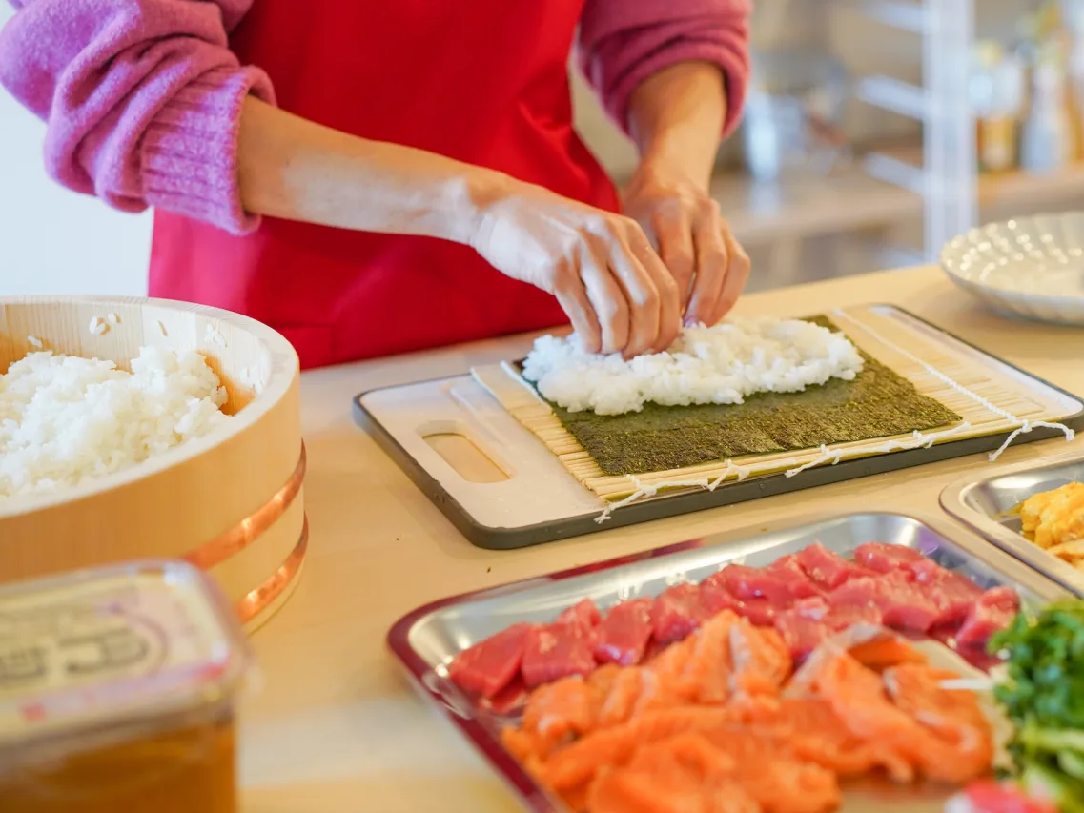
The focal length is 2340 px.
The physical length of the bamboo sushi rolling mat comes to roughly 0.3 m.
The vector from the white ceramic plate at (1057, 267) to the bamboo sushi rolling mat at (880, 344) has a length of 0.2 m.
